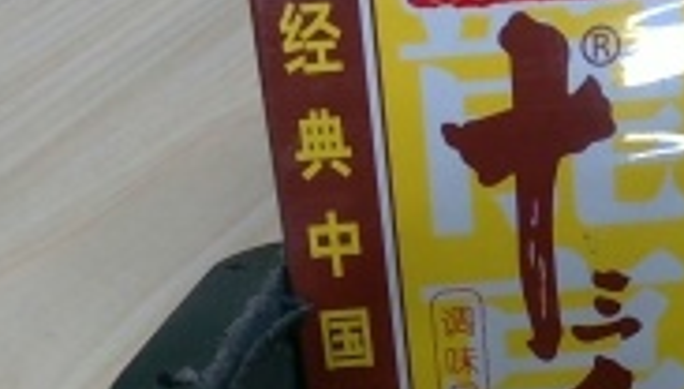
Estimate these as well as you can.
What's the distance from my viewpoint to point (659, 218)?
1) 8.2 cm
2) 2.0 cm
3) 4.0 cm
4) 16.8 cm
1) 8.2 cm
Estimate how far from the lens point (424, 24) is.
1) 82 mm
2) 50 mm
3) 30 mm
1) 82 mm
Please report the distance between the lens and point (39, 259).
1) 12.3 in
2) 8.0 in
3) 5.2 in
2) 8.0 in
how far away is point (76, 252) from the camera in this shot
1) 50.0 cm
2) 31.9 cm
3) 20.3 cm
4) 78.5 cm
3) 20.3 cm
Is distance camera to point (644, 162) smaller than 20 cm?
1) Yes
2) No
1) Yes
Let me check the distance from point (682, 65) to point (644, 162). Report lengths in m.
0.010 m
